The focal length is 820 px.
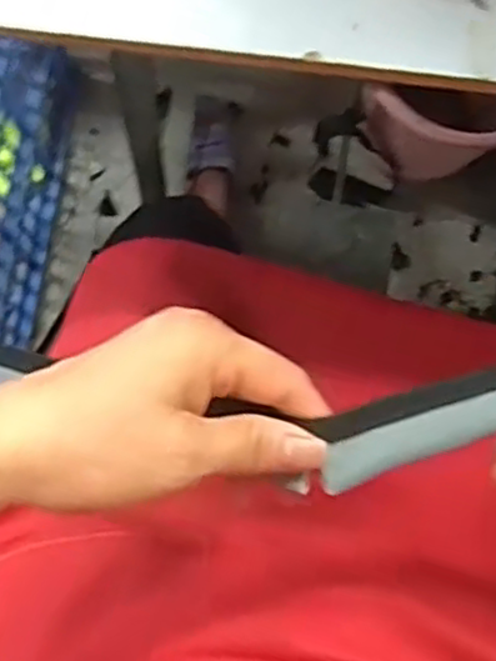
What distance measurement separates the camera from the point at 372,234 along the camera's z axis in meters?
0.85

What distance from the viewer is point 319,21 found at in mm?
367

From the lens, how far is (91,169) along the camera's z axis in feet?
3.44

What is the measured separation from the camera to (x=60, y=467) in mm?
280

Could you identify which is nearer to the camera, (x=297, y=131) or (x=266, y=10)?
(x=266, y=10)

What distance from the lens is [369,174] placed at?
103.9 centimetres

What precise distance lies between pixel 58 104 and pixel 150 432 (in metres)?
0.85

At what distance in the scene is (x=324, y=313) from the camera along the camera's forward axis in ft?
1.84

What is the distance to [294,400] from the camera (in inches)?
12.57

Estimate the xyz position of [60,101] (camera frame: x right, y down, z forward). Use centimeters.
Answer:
(-24.3, -29.6, 104.6)

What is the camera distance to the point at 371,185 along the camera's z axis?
3.427 feet

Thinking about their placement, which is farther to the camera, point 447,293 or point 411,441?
point 447,293

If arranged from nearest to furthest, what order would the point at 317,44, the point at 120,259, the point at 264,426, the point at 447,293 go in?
the point at 264,426, the point at 317,44, the point at 120,259, the point at 447,293

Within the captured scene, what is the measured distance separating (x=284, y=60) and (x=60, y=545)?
0.28 metres

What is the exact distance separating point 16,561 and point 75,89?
746 millimetres

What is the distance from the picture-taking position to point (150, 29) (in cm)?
36.7

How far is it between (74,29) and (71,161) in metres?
0.71

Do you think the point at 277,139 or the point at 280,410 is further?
the point at 277,139

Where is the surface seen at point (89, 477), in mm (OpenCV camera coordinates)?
(-53, 48, 282)

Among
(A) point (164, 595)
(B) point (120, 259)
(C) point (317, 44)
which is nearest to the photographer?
(C) point (317, 44)

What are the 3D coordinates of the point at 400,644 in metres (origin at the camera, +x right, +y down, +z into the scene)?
(0.073, 0.148, 0.411)

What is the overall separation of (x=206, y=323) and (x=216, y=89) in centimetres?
86.1

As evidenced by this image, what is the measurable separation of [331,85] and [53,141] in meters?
0.38
